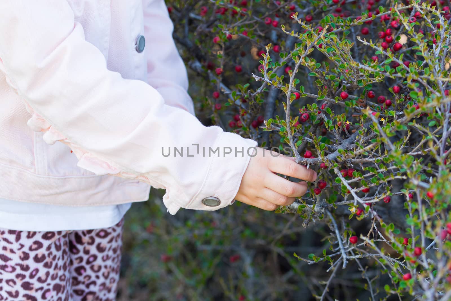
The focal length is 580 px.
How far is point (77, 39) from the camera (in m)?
0.50
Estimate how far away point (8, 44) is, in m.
0.49
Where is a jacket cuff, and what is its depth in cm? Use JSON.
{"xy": [220, 174], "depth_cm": 51.2}
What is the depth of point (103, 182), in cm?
62.4
